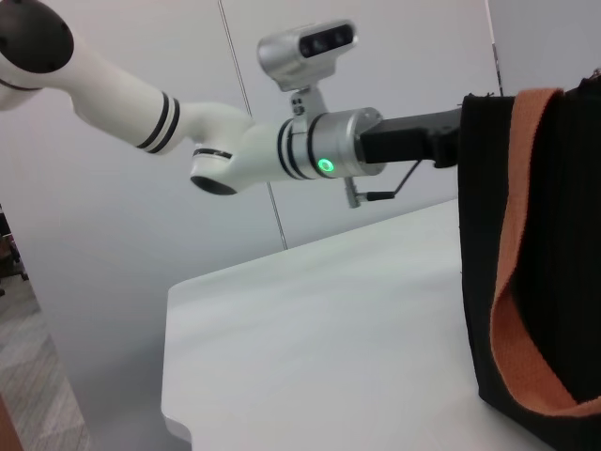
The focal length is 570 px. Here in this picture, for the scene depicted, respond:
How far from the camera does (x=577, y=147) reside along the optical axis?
12.01 inches

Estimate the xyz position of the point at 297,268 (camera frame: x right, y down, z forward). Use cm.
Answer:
(-1.4, 6.0, 82.3)

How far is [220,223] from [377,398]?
1.661ft

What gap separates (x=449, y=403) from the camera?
0.427 meters

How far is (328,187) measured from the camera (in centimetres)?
91.9

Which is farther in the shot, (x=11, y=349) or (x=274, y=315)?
(x=11, y=349)

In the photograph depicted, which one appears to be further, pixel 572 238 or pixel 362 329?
pixel 362 329

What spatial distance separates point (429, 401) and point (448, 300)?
0.583ft

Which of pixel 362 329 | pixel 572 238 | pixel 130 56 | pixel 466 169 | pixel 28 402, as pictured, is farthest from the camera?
pixel 28 402

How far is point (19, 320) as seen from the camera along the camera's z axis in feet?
9.274

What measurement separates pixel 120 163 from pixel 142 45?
0.176 meters

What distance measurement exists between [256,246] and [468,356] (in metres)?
0.493

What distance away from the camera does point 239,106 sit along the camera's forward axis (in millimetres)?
860

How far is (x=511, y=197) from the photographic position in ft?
1.129

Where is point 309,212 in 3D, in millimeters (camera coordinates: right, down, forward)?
(4, -23, 922)

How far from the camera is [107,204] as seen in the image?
2.874 ft

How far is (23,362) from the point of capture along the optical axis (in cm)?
232.2

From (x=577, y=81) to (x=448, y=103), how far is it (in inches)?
8.26

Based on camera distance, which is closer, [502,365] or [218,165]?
[502,365]

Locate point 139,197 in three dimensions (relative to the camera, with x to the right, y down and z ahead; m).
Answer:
(-0.258, -0.045, 0.878)

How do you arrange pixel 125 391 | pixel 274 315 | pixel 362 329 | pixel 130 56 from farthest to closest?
pixel 125 391 > pixel 130 56 > pixel 274 315 > pixel 362 329

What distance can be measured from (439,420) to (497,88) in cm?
66.8

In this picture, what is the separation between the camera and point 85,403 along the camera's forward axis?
0.950 m
